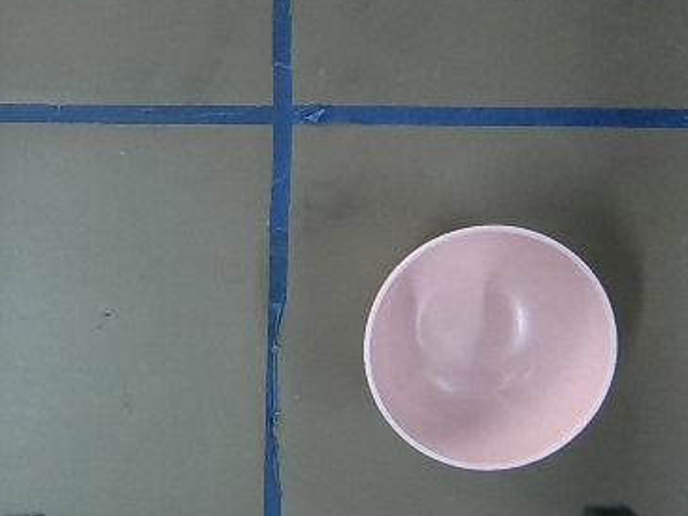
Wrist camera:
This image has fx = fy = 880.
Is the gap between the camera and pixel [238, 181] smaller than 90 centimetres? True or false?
true

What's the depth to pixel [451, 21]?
about 45.0 centimetres

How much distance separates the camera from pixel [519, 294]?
about 47.1 centimetres

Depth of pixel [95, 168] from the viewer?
about 44.7 centimetres

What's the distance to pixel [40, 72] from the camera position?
about 43.6 centimetres

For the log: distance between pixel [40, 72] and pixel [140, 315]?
about 13.8 centimetres

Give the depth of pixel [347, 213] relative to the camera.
about 46.3 centimetres

